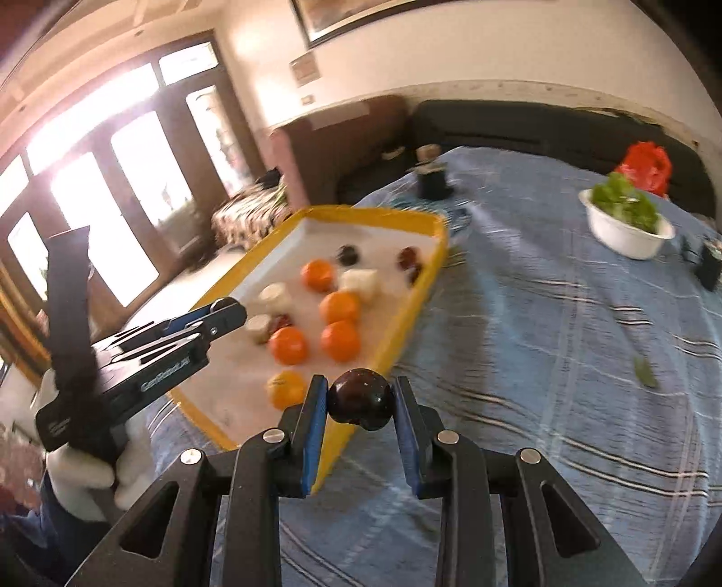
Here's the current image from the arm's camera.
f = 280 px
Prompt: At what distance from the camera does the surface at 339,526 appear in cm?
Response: 14.1

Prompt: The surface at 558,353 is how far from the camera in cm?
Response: 18.9

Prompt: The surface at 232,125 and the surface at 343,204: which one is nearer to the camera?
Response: surface at 343,204

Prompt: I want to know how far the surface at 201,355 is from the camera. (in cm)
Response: 14.0

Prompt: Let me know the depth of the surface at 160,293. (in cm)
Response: 232.0

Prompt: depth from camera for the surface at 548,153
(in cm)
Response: 96.5

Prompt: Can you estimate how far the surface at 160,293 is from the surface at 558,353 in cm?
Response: 305.3

